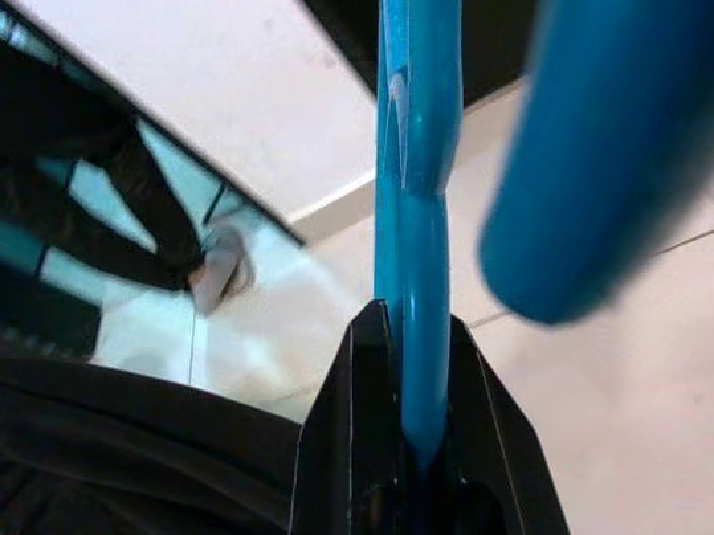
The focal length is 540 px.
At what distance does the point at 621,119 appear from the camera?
7.5 cm

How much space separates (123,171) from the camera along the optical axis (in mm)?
1216

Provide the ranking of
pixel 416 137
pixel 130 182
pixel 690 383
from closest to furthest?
pixel 416 137 < pixel 690 383 < pixel 130 182

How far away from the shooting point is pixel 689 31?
0.287 ft

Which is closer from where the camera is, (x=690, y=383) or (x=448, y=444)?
(x=448, y=444)

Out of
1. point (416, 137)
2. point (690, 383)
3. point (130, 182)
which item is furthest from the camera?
point (130, 182)

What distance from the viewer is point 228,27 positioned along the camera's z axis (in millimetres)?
863

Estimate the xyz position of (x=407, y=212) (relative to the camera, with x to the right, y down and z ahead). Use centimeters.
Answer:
(0.6, -0.7, 6.7)

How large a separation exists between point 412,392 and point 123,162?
128.3 cm

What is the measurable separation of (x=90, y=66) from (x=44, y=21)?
0.307 ft

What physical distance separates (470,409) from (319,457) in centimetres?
2.1

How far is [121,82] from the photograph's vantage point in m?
0.943

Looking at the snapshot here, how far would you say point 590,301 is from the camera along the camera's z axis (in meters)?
0.080

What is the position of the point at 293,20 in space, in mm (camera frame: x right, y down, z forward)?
(-108, -414, 885)

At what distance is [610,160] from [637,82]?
0.056 feet

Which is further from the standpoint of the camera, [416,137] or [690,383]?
[690,383]

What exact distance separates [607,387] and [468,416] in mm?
871

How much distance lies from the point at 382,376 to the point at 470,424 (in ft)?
0.044

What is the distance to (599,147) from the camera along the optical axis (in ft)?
0.238

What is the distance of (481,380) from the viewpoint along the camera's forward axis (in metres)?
0.080

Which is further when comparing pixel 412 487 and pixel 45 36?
pixel 45 36

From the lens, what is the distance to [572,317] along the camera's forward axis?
82 millimetres

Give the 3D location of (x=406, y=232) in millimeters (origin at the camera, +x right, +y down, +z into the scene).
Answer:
(6, -4, 67)
